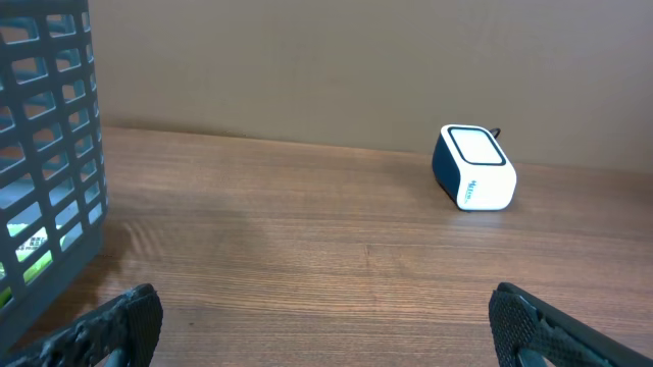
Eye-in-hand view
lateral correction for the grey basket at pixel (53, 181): 20.9 centimetres left.
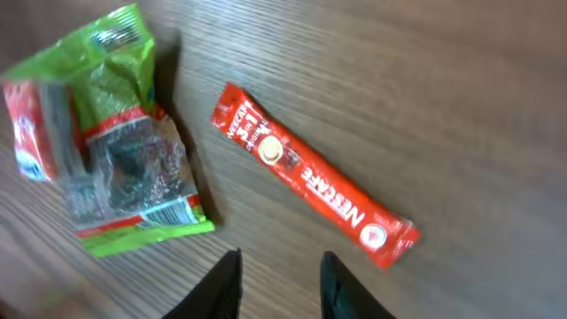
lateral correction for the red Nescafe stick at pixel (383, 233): 6.2 centimetres right.
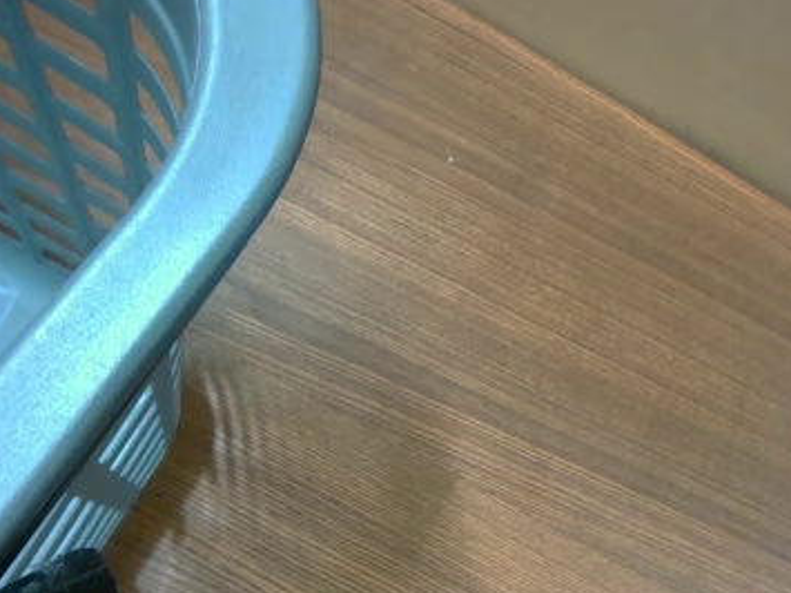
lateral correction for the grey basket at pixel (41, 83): 12.8 centimetres left.
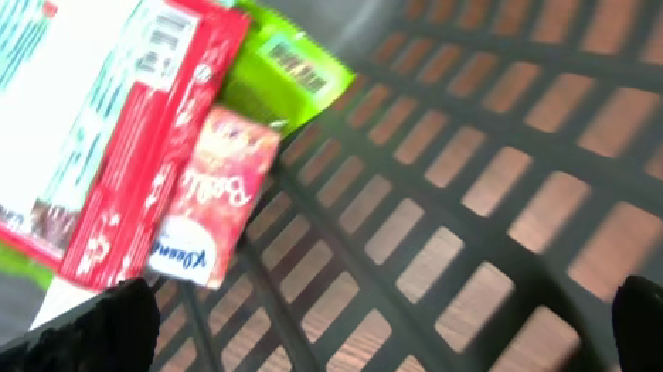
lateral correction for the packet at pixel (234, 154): 6.4 centimetres left.
